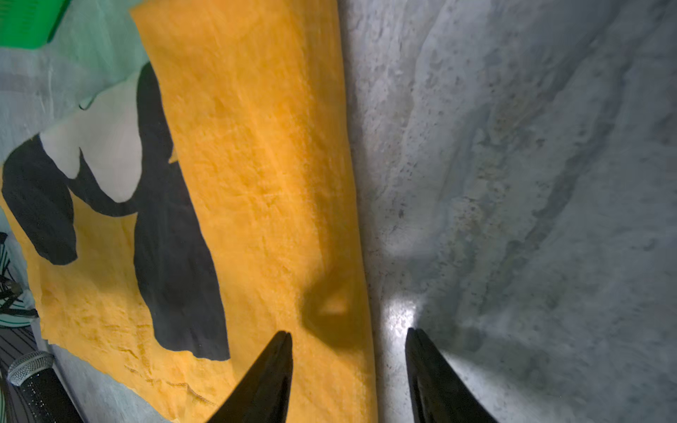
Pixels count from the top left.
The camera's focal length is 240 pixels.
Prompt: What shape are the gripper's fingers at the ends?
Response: Narrow and tapered

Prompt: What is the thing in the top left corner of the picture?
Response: It is part of a bright green object that looks like plastic, mostly out of view.

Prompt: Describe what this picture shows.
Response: A folded piece of yellow fabric with a black and white print lies on a grey marbled surface, with two dark gripper fingers at the bottom edge and parts of other items along the left.

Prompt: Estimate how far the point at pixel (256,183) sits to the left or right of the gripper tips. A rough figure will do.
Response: 4 centimetres left.

